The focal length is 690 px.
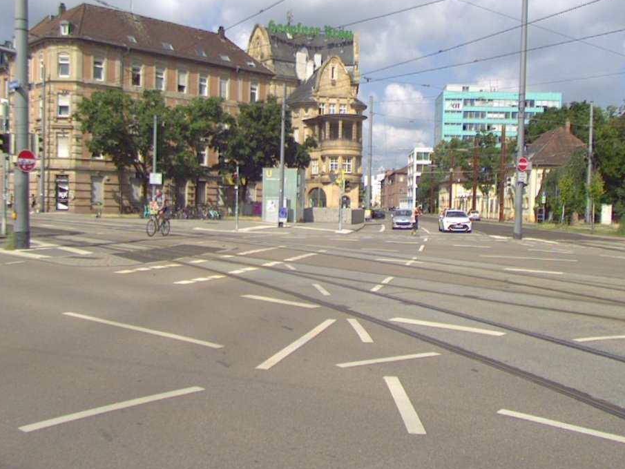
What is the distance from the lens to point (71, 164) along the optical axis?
202 feet

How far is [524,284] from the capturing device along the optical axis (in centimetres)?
1393

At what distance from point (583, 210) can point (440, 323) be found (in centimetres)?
7047

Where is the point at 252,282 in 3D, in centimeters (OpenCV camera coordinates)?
(-119, 89, 1341)

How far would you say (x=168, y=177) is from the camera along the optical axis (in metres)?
62.2

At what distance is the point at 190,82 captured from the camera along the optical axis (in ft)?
229

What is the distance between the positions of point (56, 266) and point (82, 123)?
45.3 metres

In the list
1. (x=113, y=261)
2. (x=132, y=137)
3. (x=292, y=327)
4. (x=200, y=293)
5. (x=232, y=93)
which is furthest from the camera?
(x=232, y=93)

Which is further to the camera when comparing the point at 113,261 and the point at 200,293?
the point at 113,261

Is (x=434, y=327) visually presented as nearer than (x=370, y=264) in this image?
Yes

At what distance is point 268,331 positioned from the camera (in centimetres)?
805

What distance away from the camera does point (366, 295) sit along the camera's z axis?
38.4 ft

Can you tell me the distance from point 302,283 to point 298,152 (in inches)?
2147

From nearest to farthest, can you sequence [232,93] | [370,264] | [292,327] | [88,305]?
[292,327] → [88,305] → [370,264] → [232,93]

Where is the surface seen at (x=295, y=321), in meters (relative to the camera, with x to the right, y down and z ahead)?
(-0.22, 1.07, 8.84)

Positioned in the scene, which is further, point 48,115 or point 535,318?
point 48,115

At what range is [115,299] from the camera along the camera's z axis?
33.6ft

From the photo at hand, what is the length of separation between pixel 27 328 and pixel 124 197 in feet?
194

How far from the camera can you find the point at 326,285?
42.2 feet

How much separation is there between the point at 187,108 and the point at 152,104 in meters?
3.10

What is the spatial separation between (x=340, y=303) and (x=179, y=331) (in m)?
3.41

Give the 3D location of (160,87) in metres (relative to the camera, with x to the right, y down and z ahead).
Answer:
(-15.18, -14.12, 67.64)

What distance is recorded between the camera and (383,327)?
28.4 feet
